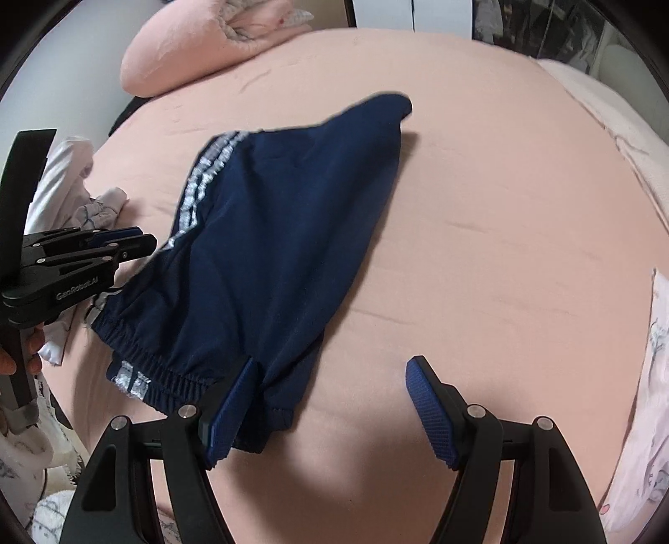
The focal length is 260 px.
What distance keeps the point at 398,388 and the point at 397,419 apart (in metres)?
0.01

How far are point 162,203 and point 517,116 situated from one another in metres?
0.46

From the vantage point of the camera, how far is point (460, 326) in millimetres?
120

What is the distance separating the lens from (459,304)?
4.94 inches

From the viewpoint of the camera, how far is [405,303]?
5.14 inches

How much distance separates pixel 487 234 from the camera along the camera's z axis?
0.469 feet

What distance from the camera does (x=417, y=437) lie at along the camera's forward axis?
0.10 meters

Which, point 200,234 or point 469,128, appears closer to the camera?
point 200,234

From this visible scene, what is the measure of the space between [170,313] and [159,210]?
0.14 meters

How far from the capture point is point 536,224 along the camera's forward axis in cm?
14.2

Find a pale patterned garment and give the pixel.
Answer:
[652, 377]

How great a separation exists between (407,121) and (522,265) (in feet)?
0.61

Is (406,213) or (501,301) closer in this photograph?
(501,301)

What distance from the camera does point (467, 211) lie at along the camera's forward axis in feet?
0.50

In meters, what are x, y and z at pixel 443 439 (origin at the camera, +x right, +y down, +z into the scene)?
(0.034, 0.050, 0.066)

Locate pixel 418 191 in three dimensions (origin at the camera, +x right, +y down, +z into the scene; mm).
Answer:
(57, -67, 167)

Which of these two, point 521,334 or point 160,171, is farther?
point 160,171

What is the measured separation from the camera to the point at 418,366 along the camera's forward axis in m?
0.10
